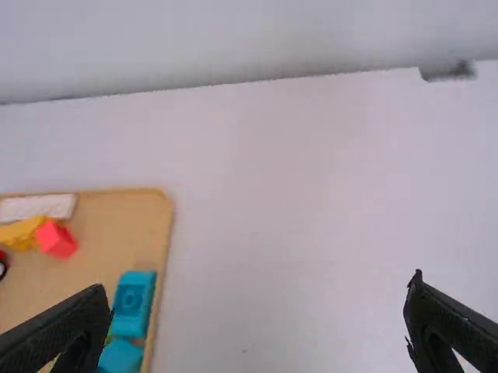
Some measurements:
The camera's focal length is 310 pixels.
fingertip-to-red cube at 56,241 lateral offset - 214 millimeters left
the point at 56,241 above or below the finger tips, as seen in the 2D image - above
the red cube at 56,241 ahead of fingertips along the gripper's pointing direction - 195 millimeters
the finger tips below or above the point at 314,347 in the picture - above
